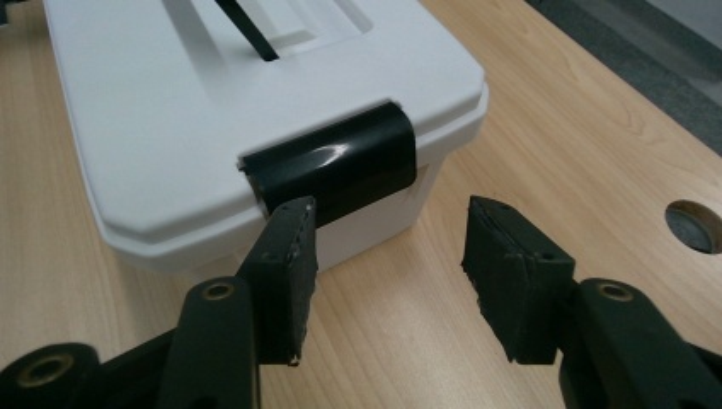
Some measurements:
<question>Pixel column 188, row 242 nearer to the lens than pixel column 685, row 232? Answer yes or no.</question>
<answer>Yes.</answer>
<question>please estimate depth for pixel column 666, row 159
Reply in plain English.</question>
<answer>The estimated depth of pixel column 666, row 159 from the camera is 13.3 inches.</answer>
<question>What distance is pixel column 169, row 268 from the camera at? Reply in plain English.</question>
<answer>Pixel column 169, row 268 lies at roughly 5.7 inches from the camera.</answer>
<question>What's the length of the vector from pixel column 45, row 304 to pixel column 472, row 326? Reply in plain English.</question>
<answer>Going straight from pixel column 45, row 304 to pixel column 472, row 326 covers 11.5 inches.</answer>
